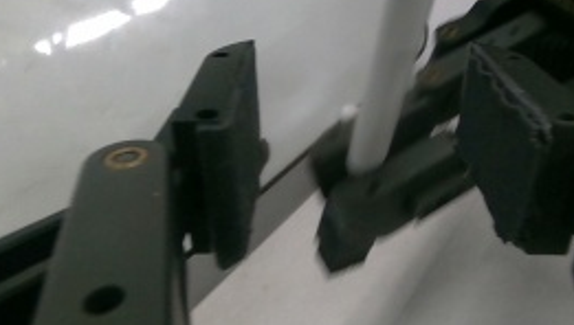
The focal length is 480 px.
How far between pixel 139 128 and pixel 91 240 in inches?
5.16

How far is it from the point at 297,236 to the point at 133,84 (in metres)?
0.11

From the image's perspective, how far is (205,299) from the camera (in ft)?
0.72

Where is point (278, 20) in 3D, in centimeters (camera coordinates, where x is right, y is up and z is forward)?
(-0.4, 7.0, 23.4)

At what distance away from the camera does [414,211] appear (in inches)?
5.66

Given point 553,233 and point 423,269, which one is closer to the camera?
point 553,233

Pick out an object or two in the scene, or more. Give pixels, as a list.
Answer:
- barrel [410, 16]

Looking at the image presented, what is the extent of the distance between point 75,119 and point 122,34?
38 mm

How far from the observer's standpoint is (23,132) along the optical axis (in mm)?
167

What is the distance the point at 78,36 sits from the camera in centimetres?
17.9

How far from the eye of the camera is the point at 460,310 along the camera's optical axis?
229 mm

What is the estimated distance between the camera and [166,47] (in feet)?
0.65

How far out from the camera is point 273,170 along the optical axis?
8.90 inches

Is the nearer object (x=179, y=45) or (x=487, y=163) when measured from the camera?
(x=487, y=163)

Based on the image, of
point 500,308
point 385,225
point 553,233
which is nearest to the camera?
point 553,233

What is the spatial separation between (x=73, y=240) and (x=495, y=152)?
0.07 meters

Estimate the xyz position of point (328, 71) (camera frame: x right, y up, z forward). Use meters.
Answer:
(0.023, 0.049, 0.251)

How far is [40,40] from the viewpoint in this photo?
172mm
